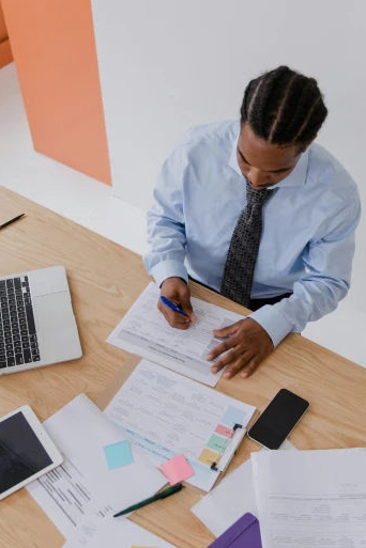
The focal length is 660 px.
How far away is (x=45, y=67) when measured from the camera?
2914 mm

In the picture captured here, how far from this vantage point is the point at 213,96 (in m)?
2.40

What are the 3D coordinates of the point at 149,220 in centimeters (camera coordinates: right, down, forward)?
(-9, -14, 173)

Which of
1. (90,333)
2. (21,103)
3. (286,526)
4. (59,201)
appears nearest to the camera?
(286,526)

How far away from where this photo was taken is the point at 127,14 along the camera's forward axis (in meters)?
2.42

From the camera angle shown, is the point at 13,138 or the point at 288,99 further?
the point at 13,138

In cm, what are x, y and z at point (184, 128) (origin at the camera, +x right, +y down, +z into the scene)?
(1, -57, 258)

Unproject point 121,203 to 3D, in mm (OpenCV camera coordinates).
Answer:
(-287, -329, 3079)

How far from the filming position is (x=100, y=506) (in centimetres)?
120

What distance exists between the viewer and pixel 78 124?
9.94 feet

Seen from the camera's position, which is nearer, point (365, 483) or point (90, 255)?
point (365, 483)

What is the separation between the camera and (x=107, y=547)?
45.3 inches

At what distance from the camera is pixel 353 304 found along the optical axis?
260 centimetres

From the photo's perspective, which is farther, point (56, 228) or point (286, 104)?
point (56, 228)

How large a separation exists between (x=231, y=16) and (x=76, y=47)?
84cm

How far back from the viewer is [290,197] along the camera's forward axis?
1.51m

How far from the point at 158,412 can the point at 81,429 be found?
159 mm

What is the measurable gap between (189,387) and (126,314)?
25cm

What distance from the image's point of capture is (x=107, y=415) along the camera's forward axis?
4.38 feet

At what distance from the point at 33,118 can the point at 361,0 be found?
1804 mm

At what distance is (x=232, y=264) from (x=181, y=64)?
3.40 feet

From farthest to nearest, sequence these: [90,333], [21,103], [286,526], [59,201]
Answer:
1. [21,103]
2. [59,201]
3. [90,333]
4. [286,526]

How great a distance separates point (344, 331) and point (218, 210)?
1.11 meters
